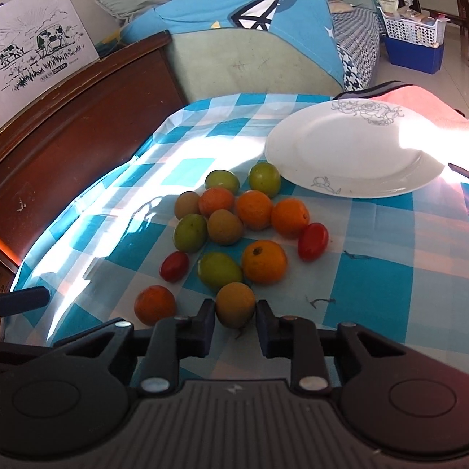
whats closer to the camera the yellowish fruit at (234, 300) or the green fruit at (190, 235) yellowish fruit
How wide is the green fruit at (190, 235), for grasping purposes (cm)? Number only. 2.8
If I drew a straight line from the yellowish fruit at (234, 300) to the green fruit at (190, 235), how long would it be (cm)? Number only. 9.8
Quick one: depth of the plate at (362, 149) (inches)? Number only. 9.7
